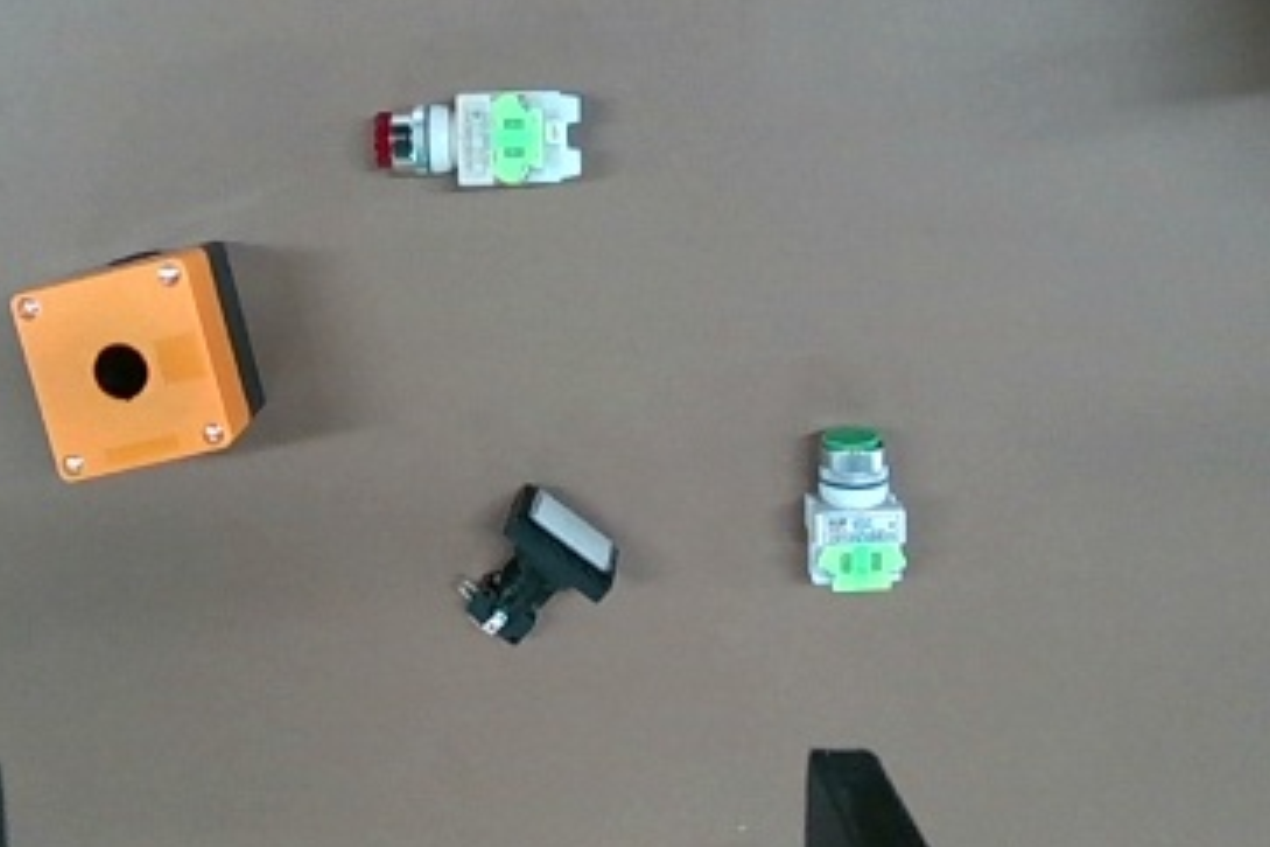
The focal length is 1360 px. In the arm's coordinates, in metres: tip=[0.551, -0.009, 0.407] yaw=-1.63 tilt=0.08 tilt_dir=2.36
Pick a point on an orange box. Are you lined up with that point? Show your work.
Orange box: at (134, 348)
Where the gripper would land: (531, 266)
Offset right in the image ≈ -0.150 m
Offset up in the image ≈ -0.020 m
Image right, in the arm's axes = (cos(yaw), sin(yaw)) = (cos(-1.63), sin(-1.63)) = (-0.059, -0.998)
Image up, in the arm's axes = (-sin(yaw), cos(yaw)) = (0.998, -0.059)
Move = offset right × image right + offset up × image up = -0.150 × (-0.059, -0.998) + (-0.020) × (0.998, -0.059) = (-0.011, 0.151) m
Goal = tip + move = (0.551, -0.009) + (-0.011, 0.151) = (0.540, 0.142) m
Distance to move = √((-0.011)² + 0.151²) = 0.151 m
Lined up (within 0.02 m)? 0.151 ≥ 0.02, so no
